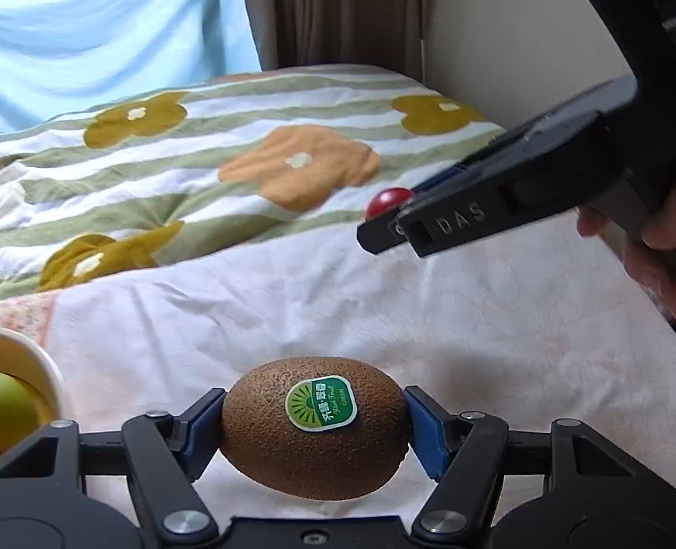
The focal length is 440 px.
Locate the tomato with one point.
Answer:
(386,202)

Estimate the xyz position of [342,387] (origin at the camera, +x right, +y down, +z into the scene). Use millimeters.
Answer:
(2, 33, 124)

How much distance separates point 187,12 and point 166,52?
156mm

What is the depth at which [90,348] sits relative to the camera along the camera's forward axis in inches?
9.77

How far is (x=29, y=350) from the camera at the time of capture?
20.5 centimetres

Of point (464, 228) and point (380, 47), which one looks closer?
point (464, 228)

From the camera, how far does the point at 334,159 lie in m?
0.775

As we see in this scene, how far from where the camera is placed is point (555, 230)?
0.343m

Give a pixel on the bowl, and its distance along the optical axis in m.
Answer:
(32,365), 0.205 m

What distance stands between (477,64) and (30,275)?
3.876 feet

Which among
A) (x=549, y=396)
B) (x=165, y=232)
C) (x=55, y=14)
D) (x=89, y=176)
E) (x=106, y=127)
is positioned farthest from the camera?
(x=55, y=14)

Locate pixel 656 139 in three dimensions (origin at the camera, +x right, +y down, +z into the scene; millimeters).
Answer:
(95, -41, 100)

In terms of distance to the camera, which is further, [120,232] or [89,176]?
[89,176]

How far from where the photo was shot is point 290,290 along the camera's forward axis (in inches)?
11.33

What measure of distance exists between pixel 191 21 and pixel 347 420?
1.492 meters

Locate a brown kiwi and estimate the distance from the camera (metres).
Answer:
(316, 427), 0.118 metres

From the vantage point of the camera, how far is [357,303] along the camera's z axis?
28.4 cm

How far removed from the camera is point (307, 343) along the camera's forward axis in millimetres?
256

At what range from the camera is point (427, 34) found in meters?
1.251

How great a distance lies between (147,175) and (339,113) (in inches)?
17.27
